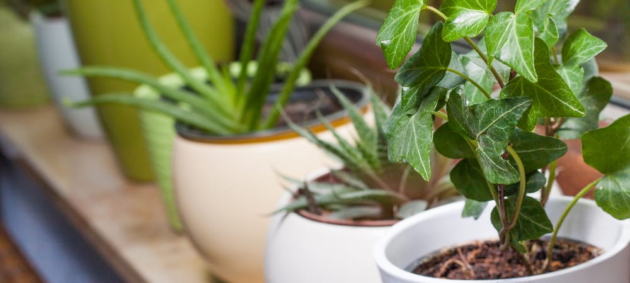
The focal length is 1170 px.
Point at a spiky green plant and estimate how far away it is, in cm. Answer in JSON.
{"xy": [369, 173], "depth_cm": 70.7}
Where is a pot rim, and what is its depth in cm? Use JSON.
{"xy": [285, 131], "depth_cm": 81.9}
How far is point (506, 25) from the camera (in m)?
0.517
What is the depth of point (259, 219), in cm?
79.9
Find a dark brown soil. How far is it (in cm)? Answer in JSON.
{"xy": [503, 260], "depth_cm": 61.4}
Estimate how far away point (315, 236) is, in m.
0.659
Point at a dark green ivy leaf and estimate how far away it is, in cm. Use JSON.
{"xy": [488, 131], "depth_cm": 53.2}
